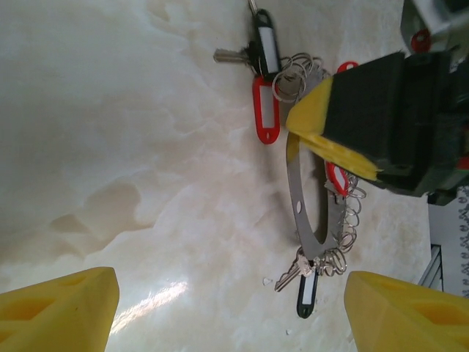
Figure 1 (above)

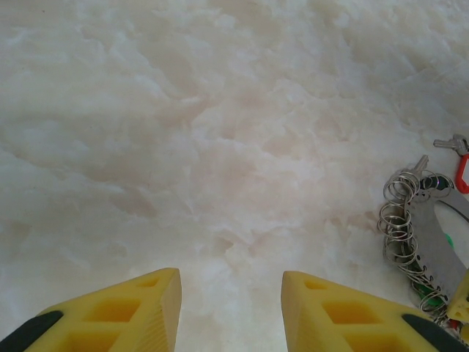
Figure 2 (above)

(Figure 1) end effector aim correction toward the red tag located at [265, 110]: Right 0.9 inches / up 1.0 inches.
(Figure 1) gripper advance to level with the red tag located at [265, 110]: 5.4 inches.
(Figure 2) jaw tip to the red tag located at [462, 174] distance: 12.3 inches.
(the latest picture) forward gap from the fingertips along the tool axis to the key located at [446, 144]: 8.7 inches.
